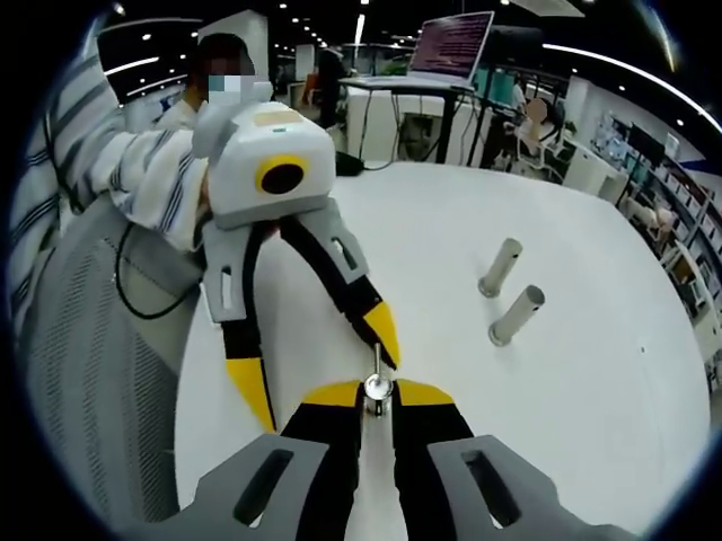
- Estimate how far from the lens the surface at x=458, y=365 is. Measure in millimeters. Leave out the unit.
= 181
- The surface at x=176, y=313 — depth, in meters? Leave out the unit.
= 0.189
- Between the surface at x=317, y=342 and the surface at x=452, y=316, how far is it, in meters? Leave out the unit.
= 0.124
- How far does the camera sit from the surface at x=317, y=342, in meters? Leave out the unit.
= 0.190
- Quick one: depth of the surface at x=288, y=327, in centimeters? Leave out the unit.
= 19.7
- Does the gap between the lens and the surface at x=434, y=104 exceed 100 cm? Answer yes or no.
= yes
